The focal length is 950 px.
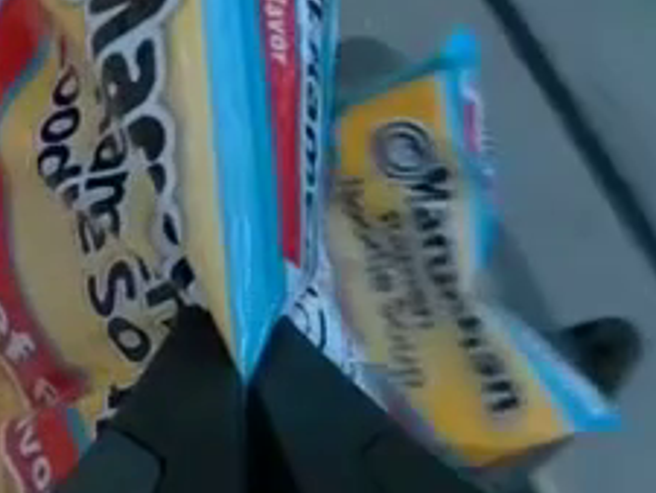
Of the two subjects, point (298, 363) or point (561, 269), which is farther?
point (561, 269)

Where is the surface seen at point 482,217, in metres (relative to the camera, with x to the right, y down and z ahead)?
(0.044, -0.009, 0.296)

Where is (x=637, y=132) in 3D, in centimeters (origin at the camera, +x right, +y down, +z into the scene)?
(56.3, -21.8, 191.0)

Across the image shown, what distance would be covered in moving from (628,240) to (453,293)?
5.116 feet

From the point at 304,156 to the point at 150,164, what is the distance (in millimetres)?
17

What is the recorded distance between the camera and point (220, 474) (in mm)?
68

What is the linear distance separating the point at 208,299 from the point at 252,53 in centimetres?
2.7

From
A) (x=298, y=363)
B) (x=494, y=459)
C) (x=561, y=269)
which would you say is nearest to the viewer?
(x=298, y=363)

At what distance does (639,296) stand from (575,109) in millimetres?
354

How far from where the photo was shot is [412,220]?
30.0cm

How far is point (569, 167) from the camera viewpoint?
1762 millimetres

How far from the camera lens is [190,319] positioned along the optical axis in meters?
0.100

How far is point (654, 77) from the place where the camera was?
6.585 ft

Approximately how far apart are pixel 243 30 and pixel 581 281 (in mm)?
1625

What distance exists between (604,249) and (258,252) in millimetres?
1704

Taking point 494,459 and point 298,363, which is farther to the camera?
point 494,459

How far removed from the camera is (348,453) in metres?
0.073

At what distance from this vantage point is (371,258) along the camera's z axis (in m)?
0.302

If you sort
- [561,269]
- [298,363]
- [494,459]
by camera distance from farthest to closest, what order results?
[561,269] → [494,459] → [298,363]

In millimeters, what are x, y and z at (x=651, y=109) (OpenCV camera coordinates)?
(605, -269, 1960)

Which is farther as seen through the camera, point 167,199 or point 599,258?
point 599,258

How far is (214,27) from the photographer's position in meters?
0.101

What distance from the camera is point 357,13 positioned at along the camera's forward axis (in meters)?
1.608
